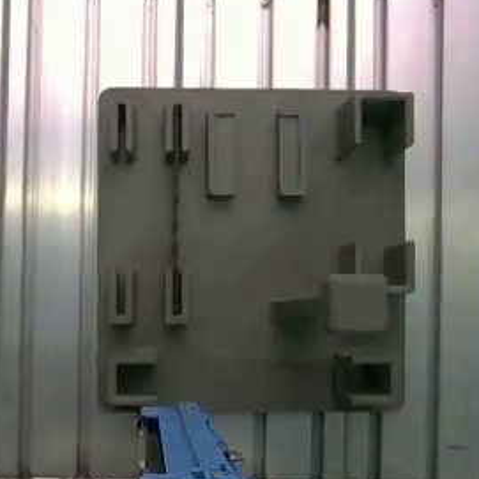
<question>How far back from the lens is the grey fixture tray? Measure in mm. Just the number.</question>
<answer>471</answer>
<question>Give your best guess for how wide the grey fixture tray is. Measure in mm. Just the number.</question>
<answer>201</answer>
